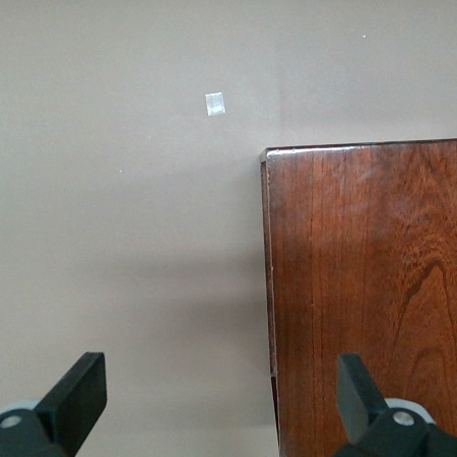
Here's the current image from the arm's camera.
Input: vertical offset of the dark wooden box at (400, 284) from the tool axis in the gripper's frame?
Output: Move 21 millimetres down.
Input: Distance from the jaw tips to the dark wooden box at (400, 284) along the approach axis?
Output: About 211 millimetres, forward only.
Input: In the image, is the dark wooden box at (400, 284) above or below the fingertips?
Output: In the image, the dark wooden box at (400, 284) is above the fingertips.
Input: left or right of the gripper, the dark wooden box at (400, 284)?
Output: Right, that's it.
